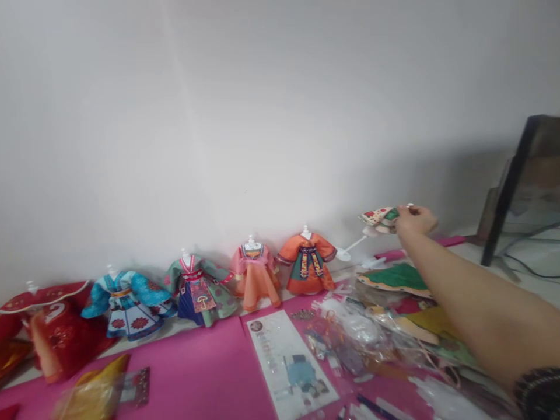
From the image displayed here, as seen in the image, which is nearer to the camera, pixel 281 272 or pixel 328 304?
pixel 328 304

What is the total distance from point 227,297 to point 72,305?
1.053 feet

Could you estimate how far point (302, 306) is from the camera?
489 millimetres

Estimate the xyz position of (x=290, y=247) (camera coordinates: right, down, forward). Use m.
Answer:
(0.024, 0.132, 0.488)

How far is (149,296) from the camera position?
1.145 ft

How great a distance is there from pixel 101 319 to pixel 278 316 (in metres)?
0.42

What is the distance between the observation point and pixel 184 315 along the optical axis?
1.386 ft

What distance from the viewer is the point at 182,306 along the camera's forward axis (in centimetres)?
41.5

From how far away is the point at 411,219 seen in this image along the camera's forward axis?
1.385 ft

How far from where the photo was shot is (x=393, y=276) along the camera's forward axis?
548 millimetres

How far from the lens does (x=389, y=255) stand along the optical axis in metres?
0.72

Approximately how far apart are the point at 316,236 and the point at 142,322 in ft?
1.62

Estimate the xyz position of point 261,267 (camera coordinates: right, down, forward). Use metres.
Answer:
(-0.051, 0.194, 0.455)

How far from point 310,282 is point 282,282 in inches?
3.65

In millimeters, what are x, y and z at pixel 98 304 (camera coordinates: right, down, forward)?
(-380, 263, 325)

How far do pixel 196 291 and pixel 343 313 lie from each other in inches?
13.63

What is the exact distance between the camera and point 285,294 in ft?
1.80

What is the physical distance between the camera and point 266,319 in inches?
17.42

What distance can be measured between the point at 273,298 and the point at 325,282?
0.524 ft
